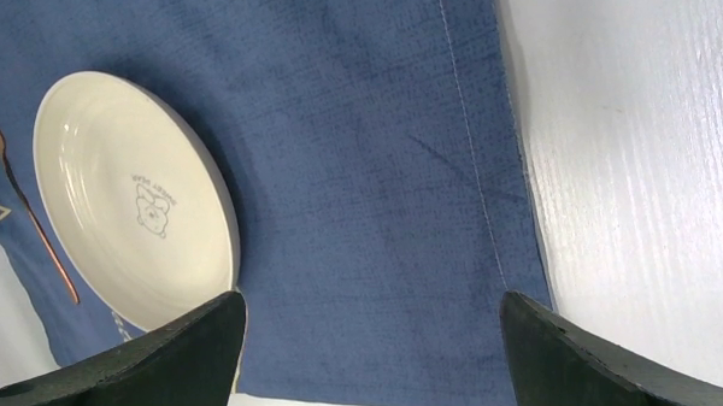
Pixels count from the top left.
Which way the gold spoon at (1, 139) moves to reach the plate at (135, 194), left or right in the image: right.
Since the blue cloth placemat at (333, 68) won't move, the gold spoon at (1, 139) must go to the right in the image to meet it.
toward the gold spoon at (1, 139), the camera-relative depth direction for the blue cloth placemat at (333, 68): farther
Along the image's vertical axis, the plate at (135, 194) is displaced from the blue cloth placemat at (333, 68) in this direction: down.
